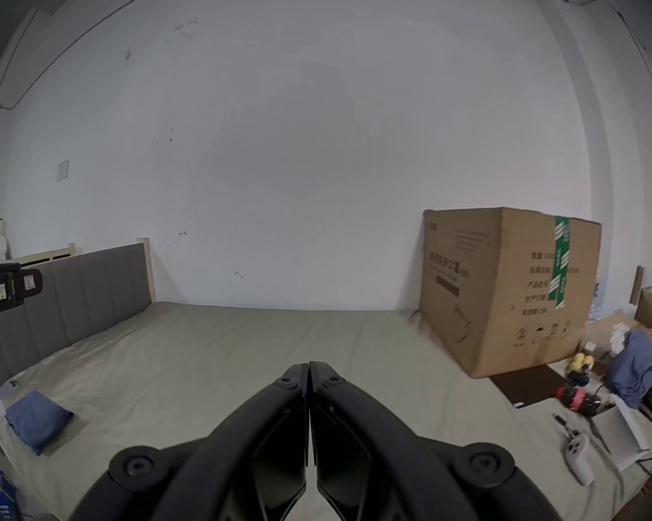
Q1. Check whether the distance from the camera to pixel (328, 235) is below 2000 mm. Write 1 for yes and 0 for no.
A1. 1

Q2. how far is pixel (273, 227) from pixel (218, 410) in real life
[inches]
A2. They're about 33.4 in apart.

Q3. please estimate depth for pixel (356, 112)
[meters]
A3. Estimated at 1.033 m.

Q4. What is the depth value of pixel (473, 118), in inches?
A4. I'd say 39.3 in.

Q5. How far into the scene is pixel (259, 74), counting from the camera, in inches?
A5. Maybe 39.5 in.

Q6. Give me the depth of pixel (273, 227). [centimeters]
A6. 114.8 cm from the camera.

